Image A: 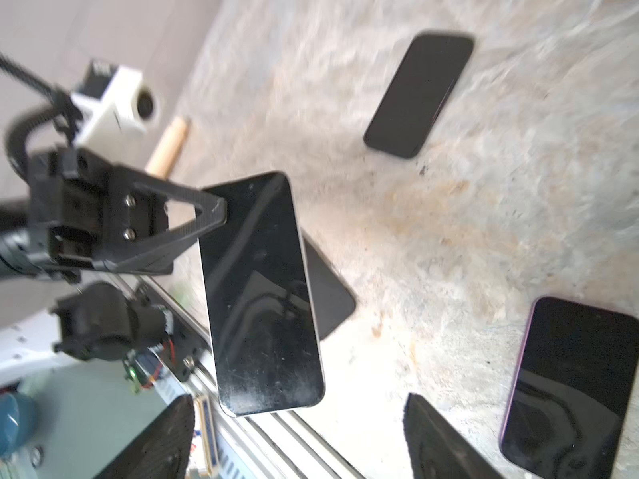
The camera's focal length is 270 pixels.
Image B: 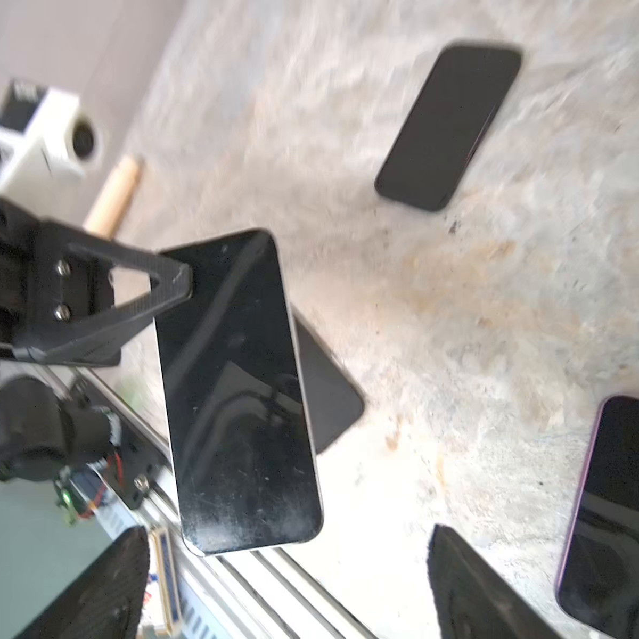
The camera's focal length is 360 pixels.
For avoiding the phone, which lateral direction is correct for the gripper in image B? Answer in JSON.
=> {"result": "left"}
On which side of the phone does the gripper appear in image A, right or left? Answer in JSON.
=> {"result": "left"}
